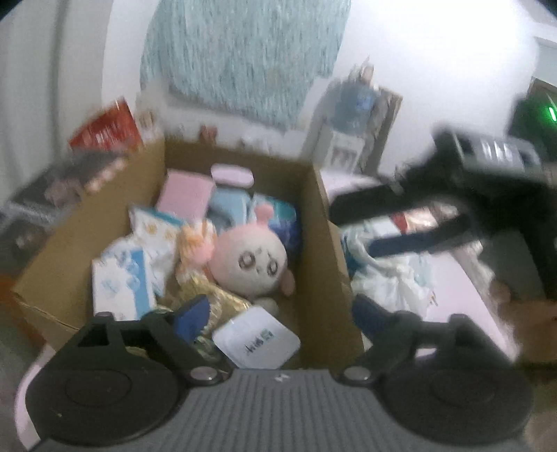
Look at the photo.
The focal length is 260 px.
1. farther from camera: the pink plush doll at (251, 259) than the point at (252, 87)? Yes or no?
No.
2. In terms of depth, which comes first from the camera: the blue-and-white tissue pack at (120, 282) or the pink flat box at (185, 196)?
the blue-and-white tissue pack
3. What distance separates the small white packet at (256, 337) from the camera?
I'd estimate 8.7 inches.
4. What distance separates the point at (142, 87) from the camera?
Depth: 59.7 inches.
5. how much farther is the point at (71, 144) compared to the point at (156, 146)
It's 25.4 inches deeper.
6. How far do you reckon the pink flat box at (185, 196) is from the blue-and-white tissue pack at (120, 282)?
That's roughly 7.9 inches.
